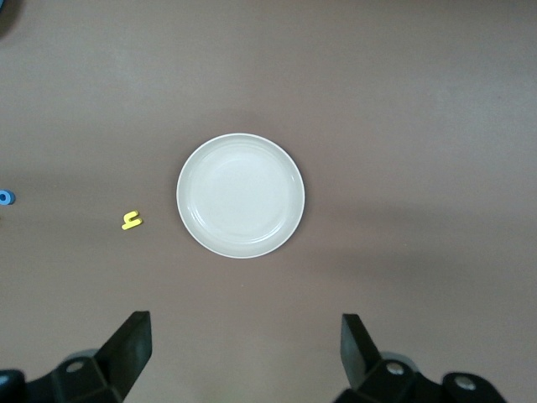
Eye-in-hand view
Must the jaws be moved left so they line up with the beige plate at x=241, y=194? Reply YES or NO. YES.
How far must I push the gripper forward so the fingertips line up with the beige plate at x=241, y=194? 36.5 cm.
